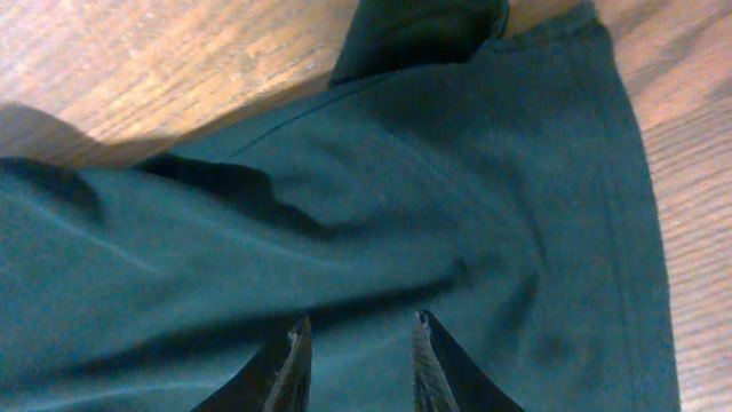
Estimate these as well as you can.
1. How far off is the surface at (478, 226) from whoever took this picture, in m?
Somewhere near 0.173 meters.
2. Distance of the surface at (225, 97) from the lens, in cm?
The depth is 18.2 centimeters.
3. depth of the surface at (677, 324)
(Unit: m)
0.166 meters, roughly.
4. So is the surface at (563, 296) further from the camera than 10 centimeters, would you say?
yes
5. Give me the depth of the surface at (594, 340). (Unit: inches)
6.9 inches from the camera.
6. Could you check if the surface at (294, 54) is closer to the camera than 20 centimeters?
yes
